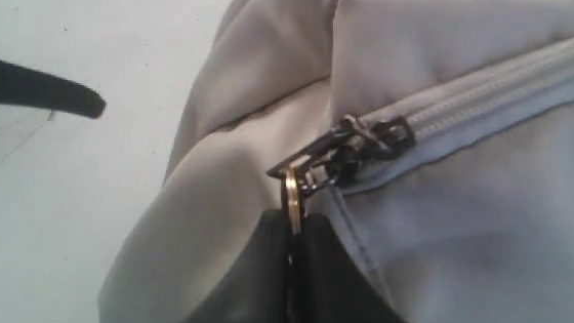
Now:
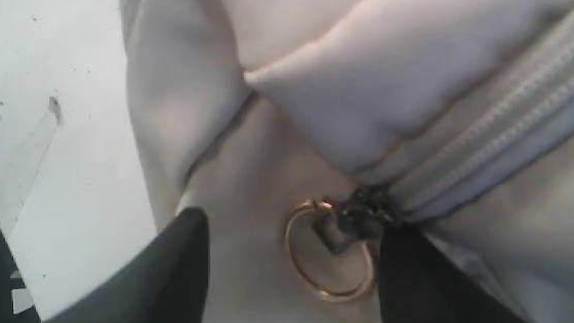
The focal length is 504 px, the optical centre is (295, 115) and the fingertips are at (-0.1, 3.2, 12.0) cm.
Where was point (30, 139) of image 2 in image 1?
[14, 126]
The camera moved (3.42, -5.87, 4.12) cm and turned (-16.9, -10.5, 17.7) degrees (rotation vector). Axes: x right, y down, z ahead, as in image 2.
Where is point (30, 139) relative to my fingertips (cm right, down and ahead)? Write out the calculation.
Same point in image 1: (14, 126)
Lens distortion: small
Without the rotation = (14, 126) rotated by (16.9, 10.5, -17.7) degrees = (115, 49)
Disparity in y = 49 - 139 = -90 px
Pixels from centre = 49 - 115 = -66 px
Depth = (focal length * move down - pixels from centre * move ahead) / disparity = (504 * (-5.87) - (-66) * 4.12) / (-90) = (-2958.48 - (-271.92)) / (-90) = -2686.56 / (-90) = 29.9 cm
Right of the camera = (x - centre x) * depth / focal length = (30 - 295) * 29.9 / 504 = -15.7 cm
Down from the camera = (y - centre y) * depth / focal length = (139 - 115) * 29.9 / 504 = 1.4 cm
From the fingertips = (right, down, depth) - fingertips = (-15.7, 1.4, 29.9) - (-0.1, 3.2, 12.0) = (-15.6, -1.8, 17.9) cm
Would closing now pinch that exact spot? no
